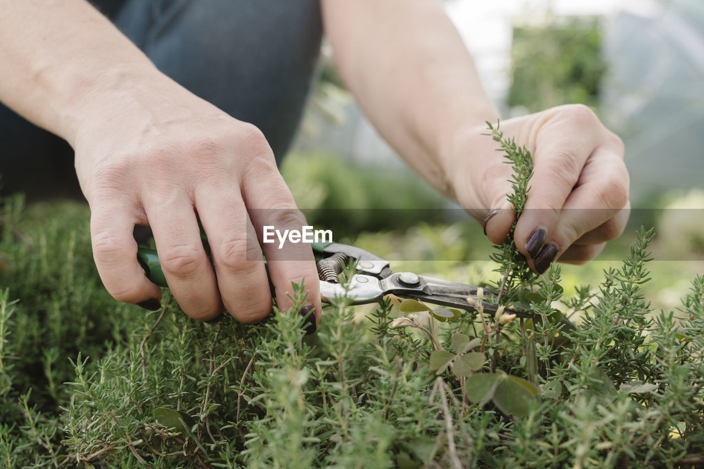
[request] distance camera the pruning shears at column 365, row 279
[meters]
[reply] 0.286 m.
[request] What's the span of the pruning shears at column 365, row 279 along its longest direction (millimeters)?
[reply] 185 mm.
